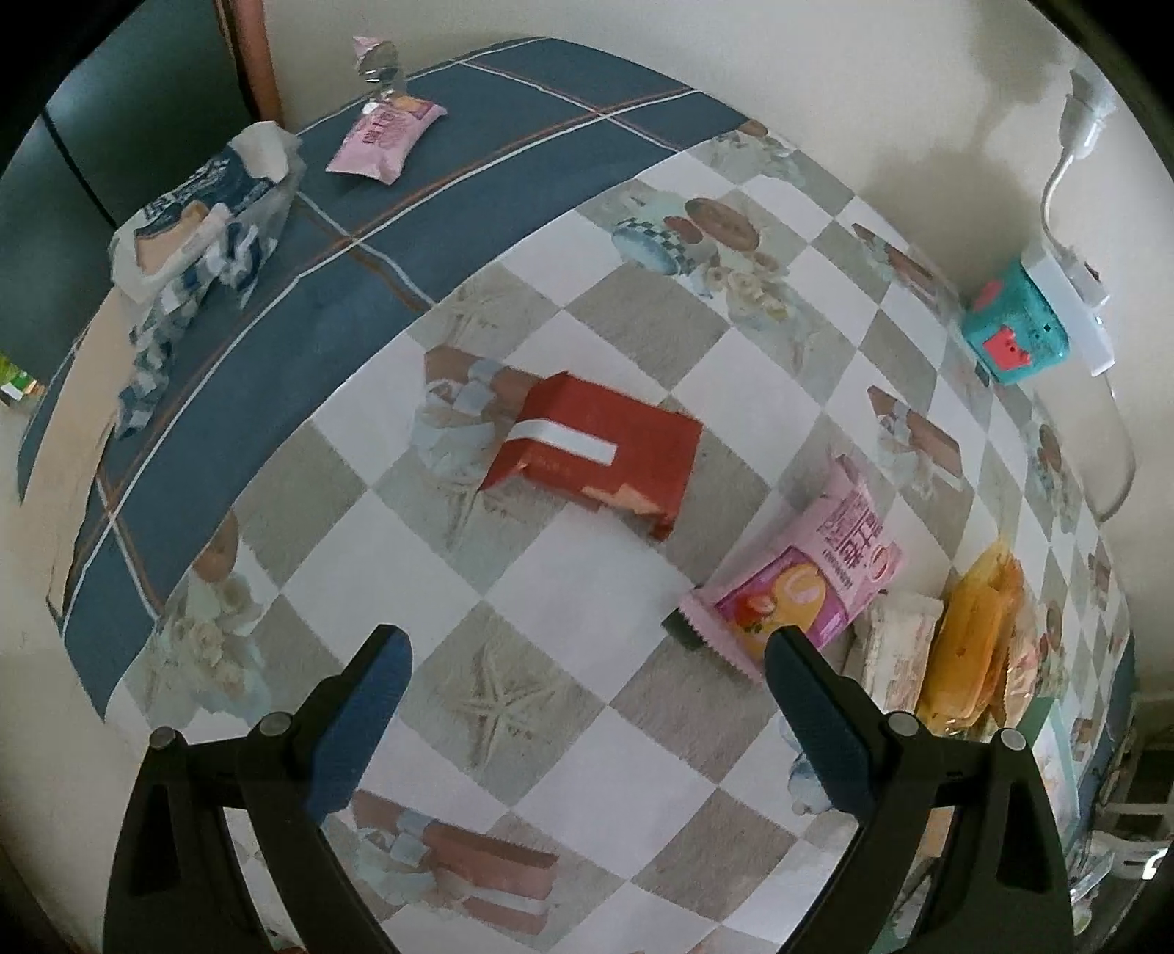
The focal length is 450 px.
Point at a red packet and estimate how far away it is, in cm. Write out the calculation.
Pixel: (588, 442)
Edges: (513, 427), (688, 479)
Size in the image = √((688 - 513)² + (479 - 427)²) = 183 px
True size ≈ 7.0 cm
Depth = focal length · true size / size in the image = 450 · 7.0 / 183 = 17.2 cm
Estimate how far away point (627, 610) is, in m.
0.18
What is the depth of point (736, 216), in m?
0.24
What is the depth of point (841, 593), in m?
0.15
